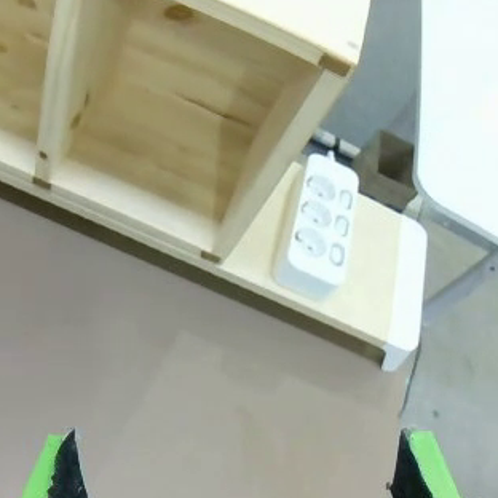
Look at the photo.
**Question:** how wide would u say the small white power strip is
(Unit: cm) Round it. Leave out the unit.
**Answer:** 8

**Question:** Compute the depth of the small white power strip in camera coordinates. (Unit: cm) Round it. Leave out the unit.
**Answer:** 60

